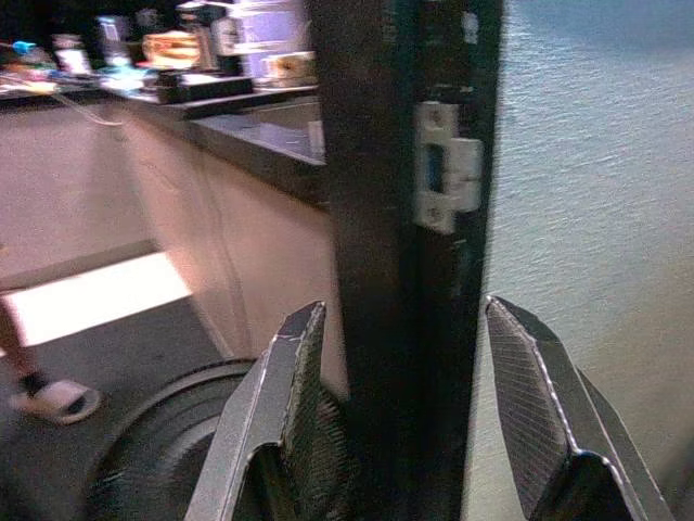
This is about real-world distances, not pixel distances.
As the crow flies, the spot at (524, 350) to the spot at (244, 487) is six centimetres.
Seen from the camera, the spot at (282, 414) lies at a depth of seven centimetres.
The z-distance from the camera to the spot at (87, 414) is one hundred nineteen centimetres.
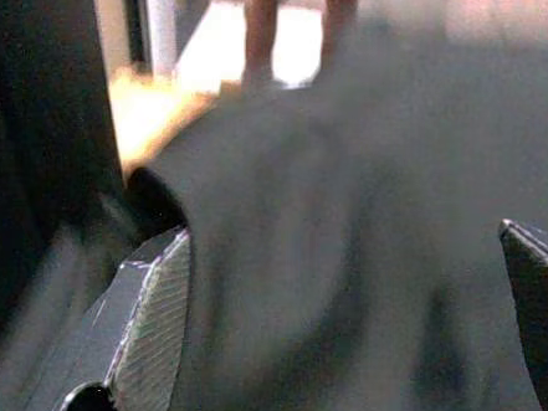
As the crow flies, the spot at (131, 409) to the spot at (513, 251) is eight centimetres.
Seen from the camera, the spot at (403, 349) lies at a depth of twelve centimetres.
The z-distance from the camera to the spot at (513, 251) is ten centimetres.
